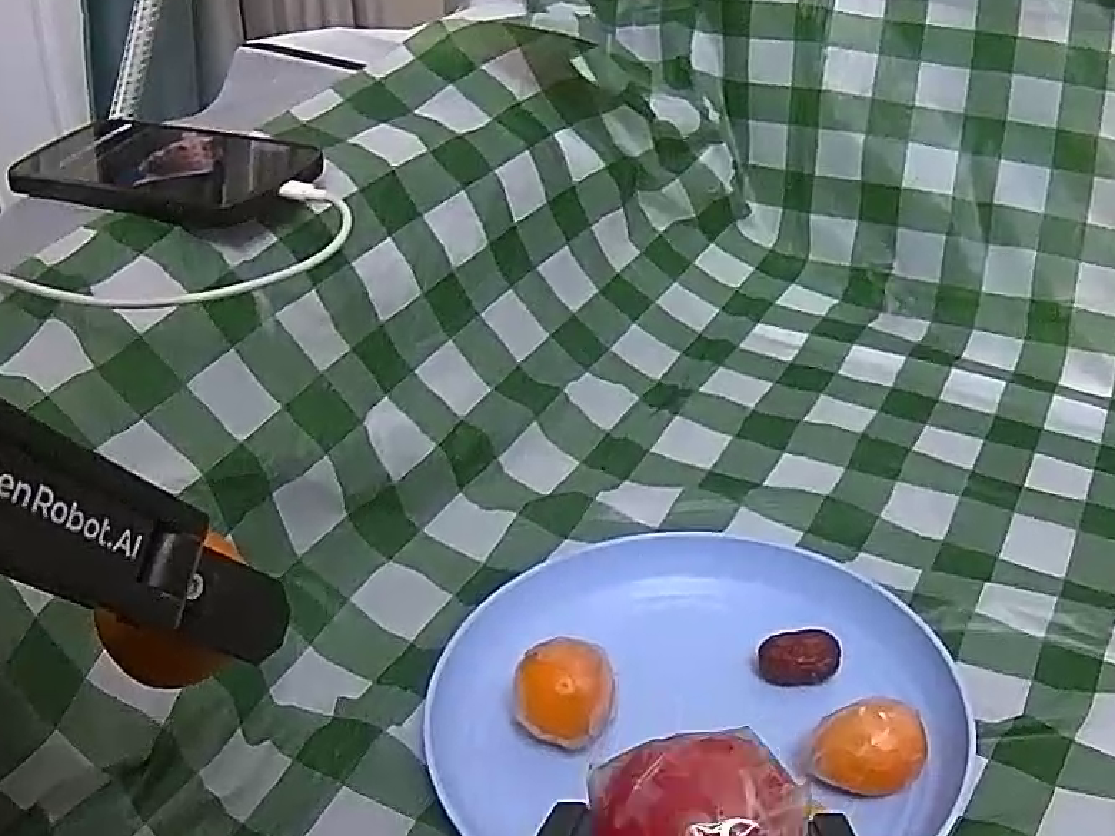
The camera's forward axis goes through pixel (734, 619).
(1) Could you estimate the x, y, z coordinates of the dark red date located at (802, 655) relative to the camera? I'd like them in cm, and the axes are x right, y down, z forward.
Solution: (3.8, 2.9, 41.4)
